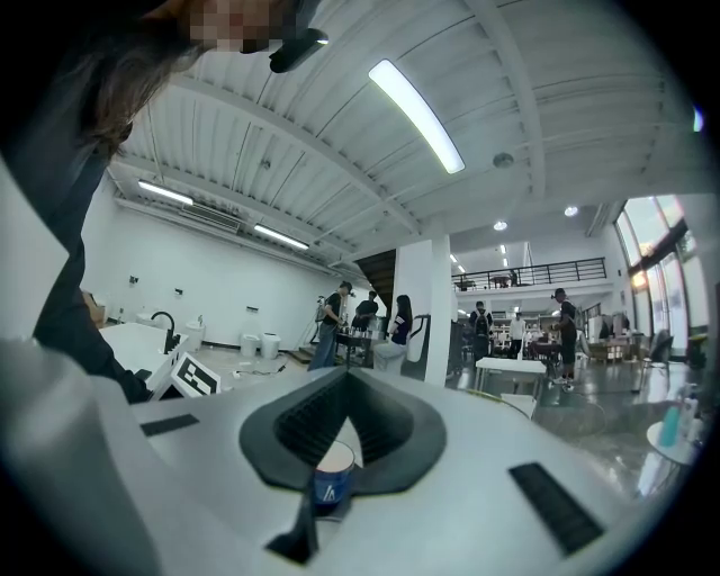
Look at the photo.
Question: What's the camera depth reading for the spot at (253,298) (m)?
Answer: 3.81 meters

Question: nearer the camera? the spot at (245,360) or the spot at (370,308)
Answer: The spot at (245,360)

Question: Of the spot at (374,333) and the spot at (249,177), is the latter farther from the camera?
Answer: No

